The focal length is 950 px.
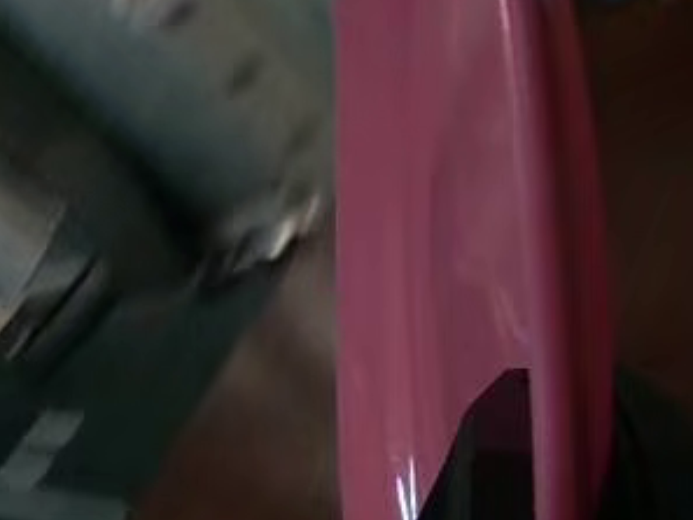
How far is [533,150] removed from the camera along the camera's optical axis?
0.07m

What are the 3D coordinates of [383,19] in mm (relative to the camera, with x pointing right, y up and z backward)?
(8, 49, -193)

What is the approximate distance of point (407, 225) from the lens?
0.20 m

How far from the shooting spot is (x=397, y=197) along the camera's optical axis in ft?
0.68

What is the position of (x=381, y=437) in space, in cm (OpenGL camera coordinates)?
(0.9, -4.1, -21.9)

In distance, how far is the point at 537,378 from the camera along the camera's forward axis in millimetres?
68

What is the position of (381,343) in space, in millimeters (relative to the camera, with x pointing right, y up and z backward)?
(9, -19, -219)

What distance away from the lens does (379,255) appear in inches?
8.60

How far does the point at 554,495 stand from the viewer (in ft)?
0.22

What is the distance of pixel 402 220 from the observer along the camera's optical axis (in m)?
0.21

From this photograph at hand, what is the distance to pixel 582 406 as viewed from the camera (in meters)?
0.07

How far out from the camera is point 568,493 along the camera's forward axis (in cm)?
6.8
